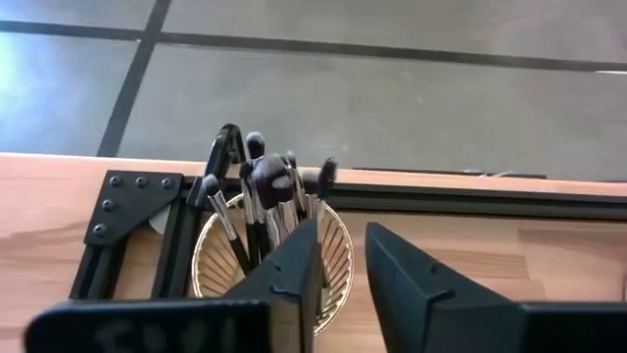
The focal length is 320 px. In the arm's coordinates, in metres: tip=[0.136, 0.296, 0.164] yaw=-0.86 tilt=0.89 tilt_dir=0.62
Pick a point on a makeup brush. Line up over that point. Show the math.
Makeup brush: pixel (281, 182)
Spot straight below the gripper: (307, 307)
Offset right in the image ~ -0.023 m
Offset up in the image ~ 0.034 m
Image right, in the arm's axes = (cos(yaw), sin(yaw)) = (cos(-0.86), sin(-0.86)) = (0.652, -0.758)
Image up, in the arm's axes = (-sin(yaw), cos(yaw)) = (0.758, 0.652)
Move = offset right * image right + offset up * image up = -0.023 * (0.652, -0.758) + 0.034 * (0.758, 0.652) = (0.011, 0.040) m
New position = tip + move = (0.136, 0.296) + (0.011, 0.040) = (0.147, 0.336) m
Distance to move = sqrt(0.011**2 + 0.040**2) = 0.041 m
Lined up to begin with (within 0.02 m)? 0.041 >= 0.02, so no
